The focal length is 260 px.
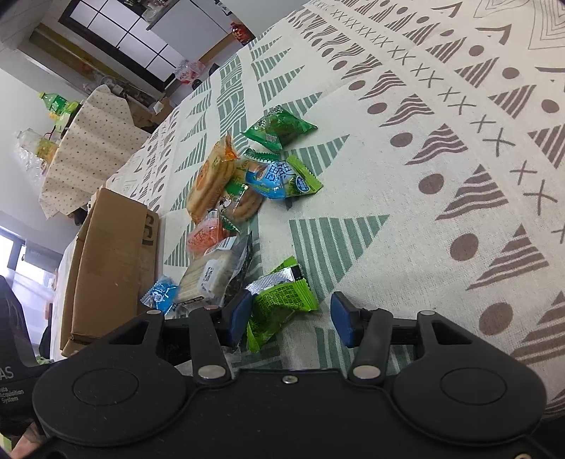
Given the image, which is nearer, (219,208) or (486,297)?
(486,297)

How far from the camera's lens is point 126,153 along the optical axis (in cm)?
79.9

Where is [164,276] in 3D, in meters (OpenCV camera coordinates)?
(-0.148, 0.053, 0.284)

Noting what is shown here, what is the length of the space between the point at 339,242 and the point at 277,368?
9.6 centimetres

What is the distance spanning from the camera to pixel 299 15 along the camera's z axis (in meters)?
0.37

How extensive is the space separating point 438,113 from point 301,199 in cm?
12.7

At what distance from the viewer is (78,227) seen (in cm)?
136.4

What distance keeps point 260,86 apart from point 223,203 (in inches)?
8.04

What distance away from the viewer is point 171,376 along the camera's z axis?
51 millimetres

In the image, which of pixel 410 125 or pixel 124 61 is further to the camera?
pixel 124 61

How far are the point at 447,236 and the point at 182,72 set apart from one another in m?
2.66

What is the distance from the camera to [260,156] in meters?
0.23

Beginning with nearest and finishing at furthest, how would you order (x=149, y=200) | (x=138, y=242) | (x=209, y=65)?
1. (x=138, y=242)
2. (x=149, y=200)
3. (x=209, y=65)

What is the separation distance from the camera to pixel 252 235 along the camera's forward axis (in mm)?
219

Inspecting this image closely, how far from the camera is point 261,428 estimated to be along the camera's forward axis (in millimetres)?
40

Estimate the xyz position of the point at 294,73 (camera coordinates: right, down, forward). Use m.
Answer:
(0.006, -0.201, 0.293)

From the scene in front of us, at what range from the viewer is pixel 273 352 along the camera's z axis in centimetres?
16.7

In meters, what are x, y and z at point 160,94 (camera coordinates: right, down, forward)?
(-1.638, -1.729, 2.704)

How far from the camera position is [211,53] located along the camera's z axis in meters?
2.08

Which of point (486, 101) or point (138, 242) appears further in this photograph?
point (138, 242)

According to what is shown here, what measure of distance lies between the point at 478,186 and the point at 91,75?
3.62 m

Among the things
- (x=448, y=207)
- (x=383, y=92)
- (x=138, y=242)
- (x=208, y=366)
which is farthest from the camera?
(x=138, y=242)

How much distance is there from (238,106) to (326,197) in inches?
9.50
